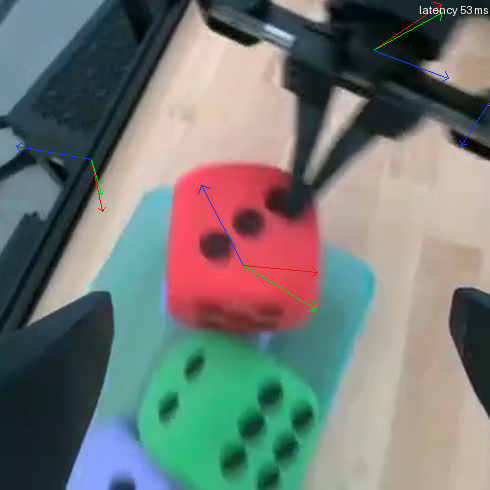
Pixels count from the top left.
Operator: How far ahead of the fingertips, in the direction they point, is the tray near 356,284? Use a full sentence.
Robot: The forward offset of the tray near 356,284 from the gripper's fingertips along the gripper's pointing direction is 23.9 cm.
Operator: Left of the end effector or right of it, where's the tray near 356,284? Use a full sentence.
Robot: The side of the gripper that the tray near 356,284 is on is the right.
